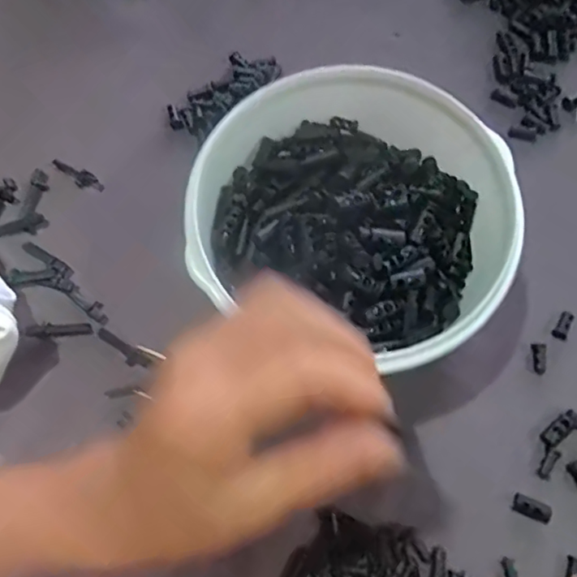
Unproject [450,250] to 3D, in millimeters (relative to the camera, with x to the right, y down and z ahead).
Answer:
(90, -21, 315)

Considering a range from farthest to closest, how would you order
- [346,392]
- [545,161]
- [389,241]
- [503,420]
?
1. [545,161]
2. [503,420]
3. [389,241]
4. [346,392]

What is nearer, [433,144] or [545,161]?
[433,144]

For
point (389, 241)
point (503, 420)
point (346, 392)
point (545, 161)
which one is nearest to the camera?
point (346, 392)

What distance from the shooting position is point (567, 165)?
0.36 m

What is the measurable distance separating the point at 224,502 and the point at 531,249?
0.25 metres

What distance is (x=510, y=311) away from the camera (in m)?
0.34

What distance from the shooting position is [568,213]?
1.170 ft

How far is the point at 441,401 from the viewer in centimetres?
32.3

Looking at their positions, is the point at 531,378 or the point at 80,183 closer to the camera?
the point at 531,378

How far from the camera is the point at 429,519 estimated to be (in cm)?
30.4

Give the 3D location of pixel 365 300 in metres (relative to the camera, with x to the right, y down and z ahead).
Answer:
(0.038, 0.006, 0.280)

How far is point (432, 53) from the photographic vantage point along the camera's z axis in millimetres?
401

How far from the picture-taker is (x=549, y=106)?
376 mm

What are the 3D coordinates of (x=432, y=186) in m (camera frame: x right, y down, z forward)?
(0.079, -0.056, 0.309)

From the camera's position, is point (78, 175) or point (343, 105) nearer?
point (343, 105)

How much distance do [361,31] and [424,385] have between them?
0.26 metres

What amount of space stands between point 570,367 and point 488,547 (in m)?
0.11

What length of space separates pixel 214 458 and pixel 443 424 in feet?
0.57

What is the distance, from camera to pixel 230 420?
184mm

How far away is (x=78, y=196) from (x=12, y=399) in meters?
0.13

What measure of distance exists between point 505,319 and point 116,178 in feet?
0.85

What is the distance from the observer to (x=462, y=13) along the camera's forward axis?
40.8 cm
